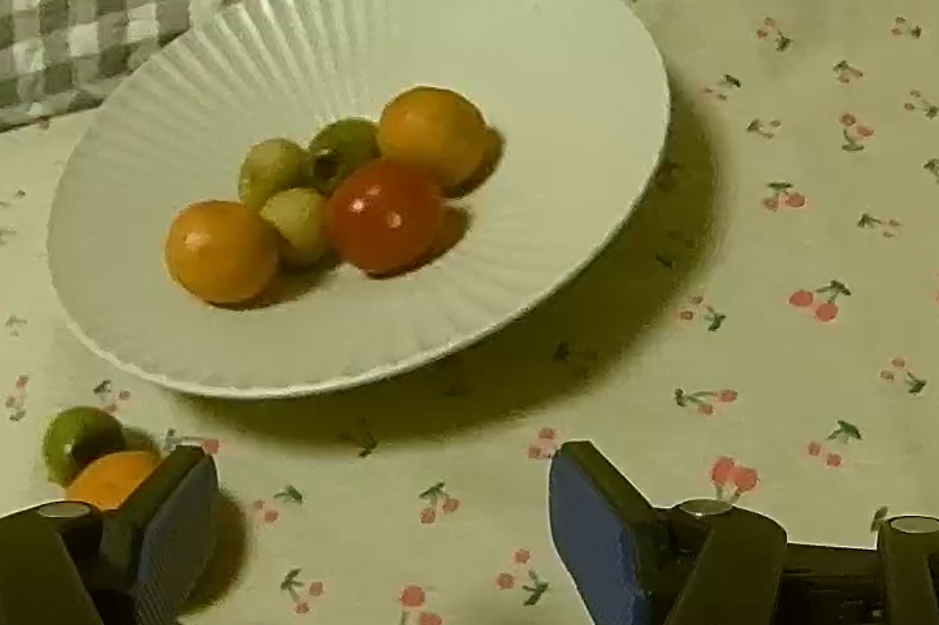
Q: After swapping the red tomato located at (386, 205) with the green fruit located at (83, 434), is the green fruit located at (83, 434) on the right or left side of the red tomato located at (386, 205), as seen by the camera?
A: right
Q: If the green fruit located at (83, 434) tows the red tomato located at (386, 205) behind it, which way is the pair heading in the image, left or right?
A: left
